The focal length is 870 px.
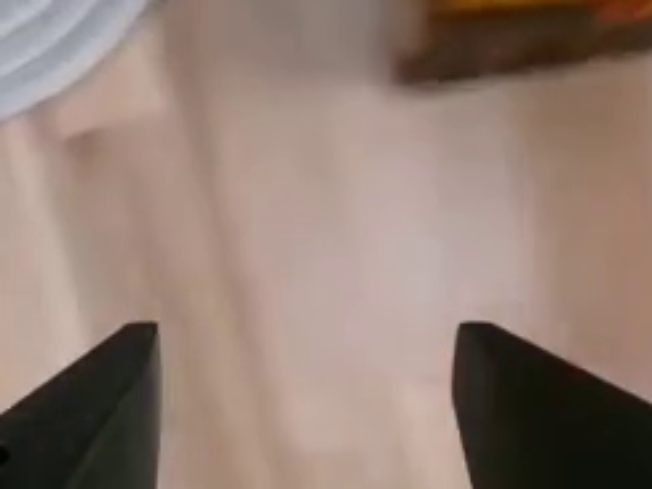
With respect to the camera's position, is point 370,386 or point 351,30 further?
point 370,386

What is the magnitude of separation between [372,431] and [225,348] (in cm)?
4.7

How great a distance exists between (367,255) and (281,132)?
4.0cm

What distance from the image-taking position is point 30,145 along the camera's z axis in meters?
0.24

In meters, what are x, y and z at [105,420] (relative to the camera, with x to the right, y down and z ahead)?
(-0.020, 0.016, 0.076)

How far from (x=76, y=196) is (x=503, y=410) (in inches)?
7.09

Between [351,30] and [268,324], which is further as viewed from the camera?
[268,324]

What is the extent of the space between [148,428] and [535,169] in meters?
0.16

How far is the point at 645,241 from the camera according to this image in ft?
0.74

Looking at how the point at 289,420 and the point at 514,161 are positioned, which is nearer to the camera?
the point at 514,161

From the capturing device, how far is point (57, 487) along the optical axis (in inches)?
2.51

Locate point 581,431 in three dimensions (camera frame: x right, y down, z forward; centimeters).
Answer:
(2.2, 1.6, 7.9)

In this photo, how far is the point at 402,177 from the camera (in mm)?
231

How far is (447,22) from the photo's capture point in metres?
0.20

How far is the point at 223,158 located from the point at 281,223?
0.078 ft

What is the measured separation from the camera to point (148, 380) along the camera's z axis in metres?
0.09

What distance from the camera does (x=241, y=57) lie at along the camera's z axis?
0.23 meters

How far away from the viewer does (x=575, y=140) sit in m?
0.22

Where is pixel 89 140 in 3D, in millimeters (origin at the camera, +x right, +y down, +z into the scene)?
(-68, -30, 241)

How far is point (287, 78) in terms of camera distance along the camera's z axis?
230 millimetres

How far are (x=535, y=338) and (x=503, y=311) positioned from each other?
0.036 feet
